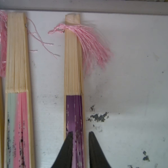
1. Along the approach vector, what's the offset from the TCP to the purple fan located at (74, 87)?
4.4 cm
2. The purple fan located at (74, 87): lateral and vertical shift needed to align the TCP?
Left 0.9 cm and up 2.9 cm
